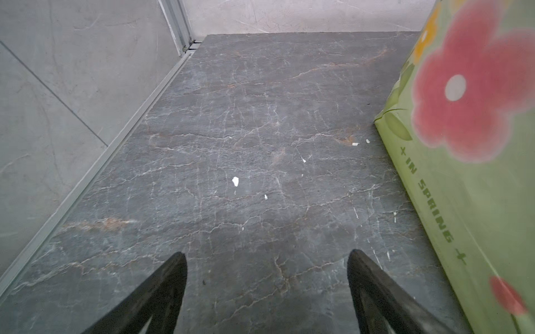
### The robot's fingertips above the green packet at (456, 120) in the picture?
No

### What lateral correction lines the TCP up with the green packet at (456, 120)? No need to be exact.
Right: 10 centimeters

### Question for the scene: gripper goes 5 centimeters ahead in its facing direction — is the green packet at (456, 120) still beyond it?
No

